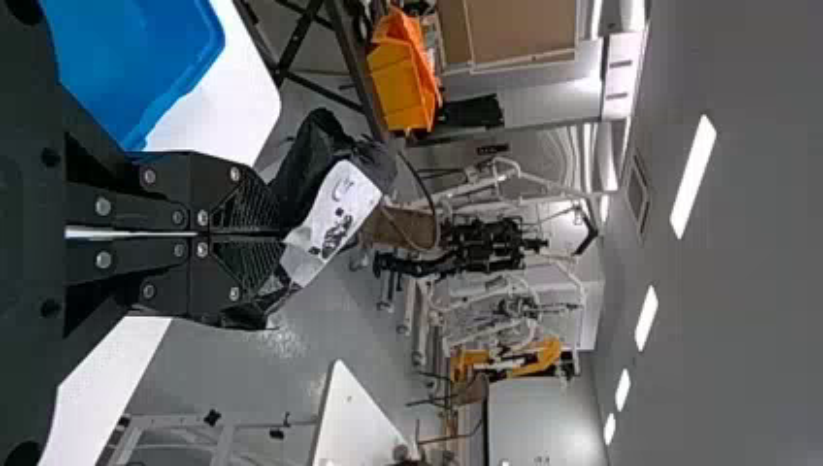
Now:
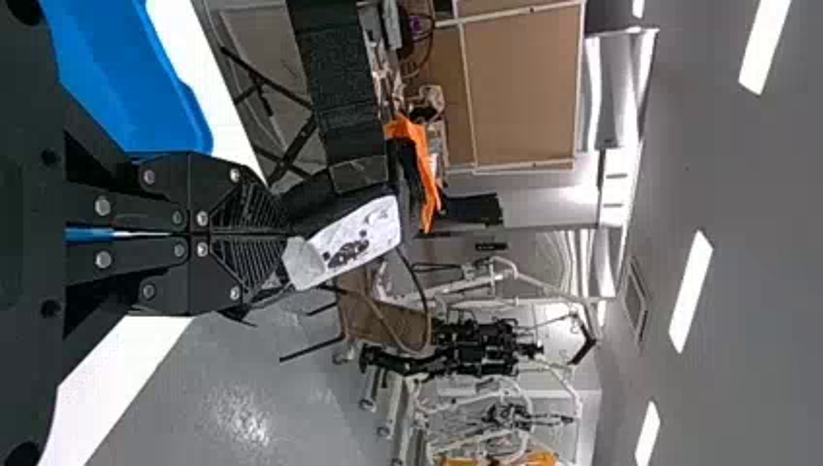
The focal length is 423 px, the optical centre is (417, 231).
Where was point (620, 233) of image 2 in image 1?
[623, 125]
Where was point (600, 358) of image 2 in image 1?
[603, 249]
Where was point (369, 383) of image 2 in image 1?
[385, 286]
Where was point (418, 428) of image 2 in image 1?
[434, 324]
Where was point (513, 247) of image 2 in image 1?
[514, 147]
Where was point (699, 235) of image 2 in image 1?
[704, 121]
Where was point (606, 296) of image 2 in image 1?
[609, 189]
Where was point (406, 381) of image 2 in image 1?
[419, 283]
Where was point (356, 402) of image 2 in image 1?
[374, 305]
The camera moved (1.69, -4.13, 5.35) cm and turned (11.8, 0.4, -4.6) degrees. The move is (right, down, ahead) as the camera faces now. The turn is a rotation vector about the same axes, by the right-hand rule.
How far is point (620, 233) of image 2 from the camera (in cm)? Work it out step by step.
Match in image 1: (623, 125)
Lens distortion: small
With the camera's turn undone = (623, 125) rotated by (-11.8, -0.4, 4.6) degrees = (618, 230)
Disparity in y = 230 − 233 = -3 px, too small to triangulate
Estimated depth ≈ 509.4 cm
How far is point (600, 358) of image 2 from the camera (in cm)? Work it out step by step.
Match in image 1: (603, 249)
Lens distortion: small
With the camera's turn undone = (603, 249) rotated by (-11.8, -0.4, 4.6) degrees = (600, 354)
Disparity in y = 354 − 358 = -4 px, too small to triangulate
Estimated depth ≈ 637.0 cm
